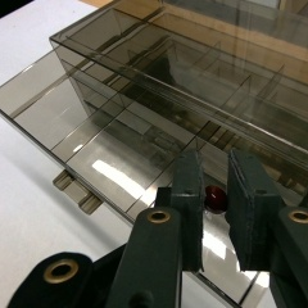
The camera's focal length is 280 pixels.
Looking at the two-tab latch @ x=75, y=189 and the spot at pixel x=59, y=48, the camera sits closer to the two-tab latch @ x=75, y=189.
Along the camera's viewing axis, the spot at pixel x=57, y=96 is 26 centimetres out.
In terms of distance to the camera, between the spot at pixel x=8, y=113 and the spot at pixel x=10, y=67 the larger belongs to the spot at pixel x=10, y=67.
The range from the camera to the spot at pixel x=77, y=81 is 25 centimetres.
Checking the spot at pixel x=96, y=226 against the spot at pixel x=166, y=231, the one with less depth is the spot at pixel x=166, y=231.
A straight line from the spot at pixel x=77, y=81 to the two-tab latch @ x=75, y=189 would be 12 centimetres long.
